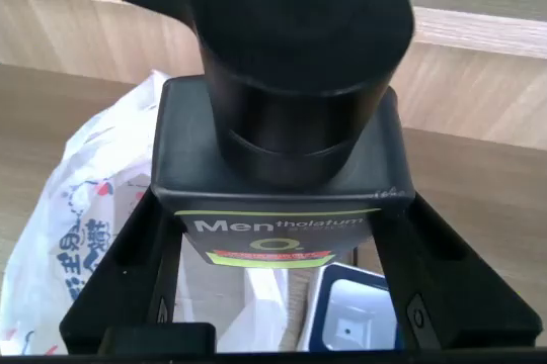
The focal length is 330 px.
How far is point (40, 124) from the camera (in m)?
0.486
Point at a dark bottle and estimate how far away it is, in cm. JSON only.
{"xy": [280, 163], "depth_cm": 6.6}
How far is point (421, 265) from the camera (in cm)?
7.9
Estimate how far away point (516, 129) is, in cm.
41.9
